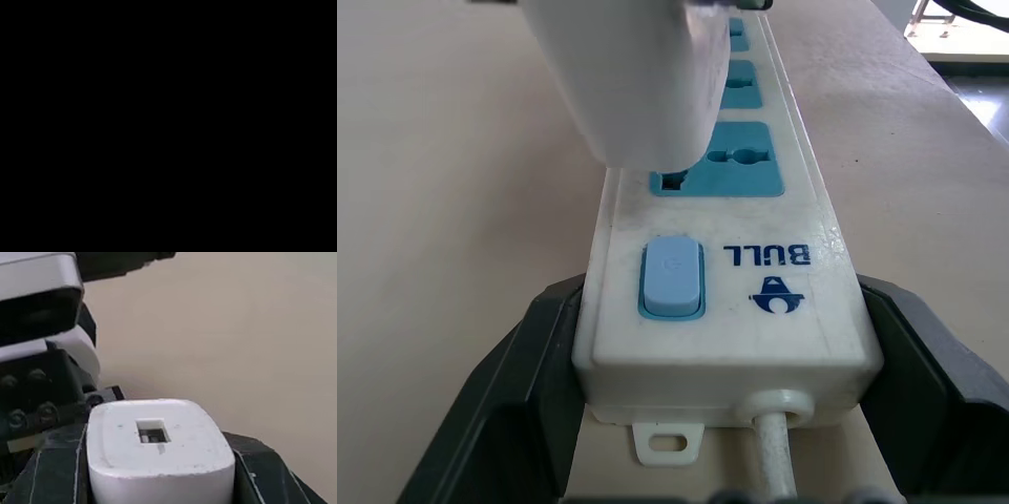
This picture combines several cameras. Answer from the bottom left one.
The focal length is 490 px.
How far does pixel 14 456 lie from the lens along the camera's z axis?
17.8 centimetres

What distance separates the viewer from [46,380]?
0.18 meters

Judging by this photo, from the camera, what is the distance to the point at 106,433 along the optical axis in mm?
81

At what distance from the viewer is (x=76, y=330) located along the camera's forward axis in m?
0.21

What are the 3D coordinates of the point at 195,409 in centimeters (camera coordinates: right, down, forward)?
(0.5, 0.6, 9.2)

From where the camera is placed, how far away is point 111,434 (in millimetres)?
81

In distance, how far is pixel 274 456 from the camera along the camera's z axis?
0.08m

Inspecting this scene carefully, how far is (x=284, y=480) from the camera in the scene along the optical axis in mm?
73

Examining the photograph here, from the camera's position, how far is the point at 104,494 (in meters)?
0.07

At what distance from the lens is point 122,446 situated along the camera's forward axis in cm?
7.7

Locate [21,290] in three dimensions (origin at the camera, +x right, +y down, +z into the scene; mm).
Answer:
(-39, -23, 129)

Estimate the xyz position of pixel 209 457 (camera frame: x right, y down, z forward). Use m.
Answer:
(0.006, 0.012, 0.075)
